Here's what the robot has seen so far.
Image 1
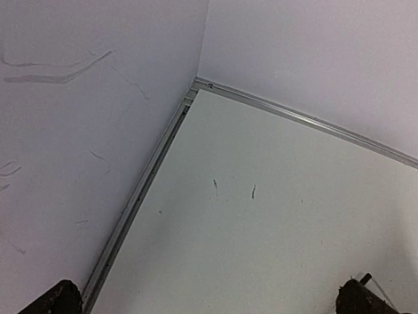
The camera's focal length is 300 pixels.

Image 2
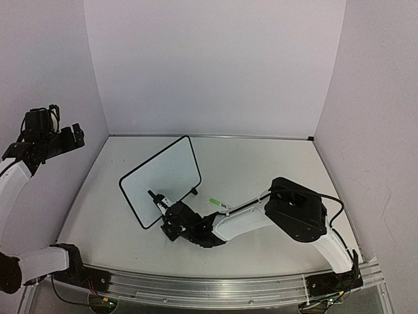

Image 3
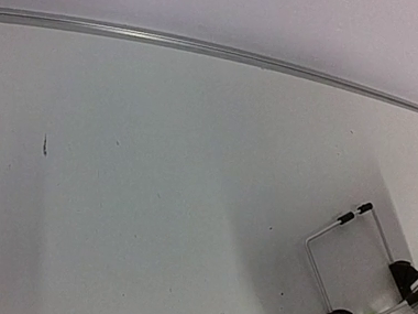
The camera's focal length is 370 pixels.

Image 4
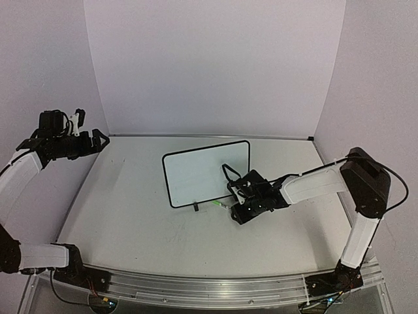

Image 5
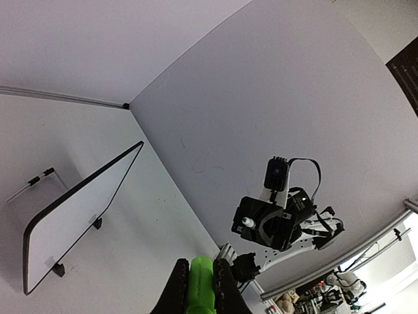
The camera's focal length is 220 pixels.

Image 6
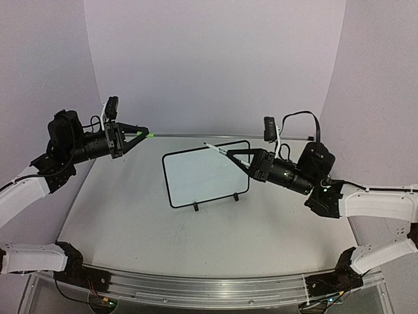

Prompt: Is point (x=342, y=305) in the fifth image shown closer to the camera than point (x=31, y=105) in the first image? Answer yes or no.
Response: no

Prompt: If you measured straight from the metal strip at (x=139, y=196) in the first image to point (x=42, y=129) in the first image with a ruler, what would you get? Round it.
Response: 27cm

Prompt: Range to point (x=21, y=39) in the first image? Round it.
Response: 14cm

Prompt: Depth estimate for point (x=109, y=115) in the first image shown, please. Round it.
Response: 29cm

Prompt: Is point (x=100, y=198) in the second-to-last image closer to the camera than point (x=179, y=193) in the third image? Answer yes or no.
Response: yes

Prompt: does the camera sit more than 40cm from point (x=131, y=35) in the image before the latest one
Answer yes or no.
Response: yes

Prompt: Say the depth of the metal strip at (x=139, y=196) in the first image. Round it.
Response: 45cm

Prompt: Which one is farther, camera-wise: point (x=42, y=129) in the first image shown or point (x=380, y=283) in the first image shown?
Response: point (x=380, y=283) in the first image shown

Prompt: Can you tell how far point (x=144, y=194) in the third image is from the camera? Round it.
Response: 40cm

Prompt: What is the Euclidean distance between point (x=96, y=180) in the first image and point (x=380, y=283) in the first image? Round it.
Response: 45cm

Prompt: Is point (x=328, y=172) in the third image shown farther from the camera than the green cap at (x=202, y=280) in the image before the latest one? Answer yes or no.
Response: yes

